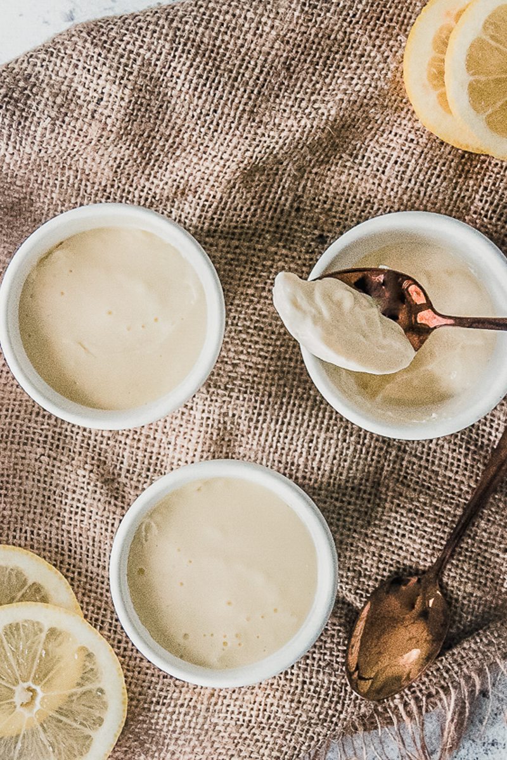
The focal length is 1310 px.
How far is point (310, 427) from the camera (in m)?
0.473
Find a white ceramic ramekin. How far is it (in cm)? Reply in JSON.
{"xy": [321, 573], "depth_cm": 44.3}
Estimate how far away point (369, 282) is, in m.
0.433
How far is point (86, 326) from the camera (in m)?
0.431
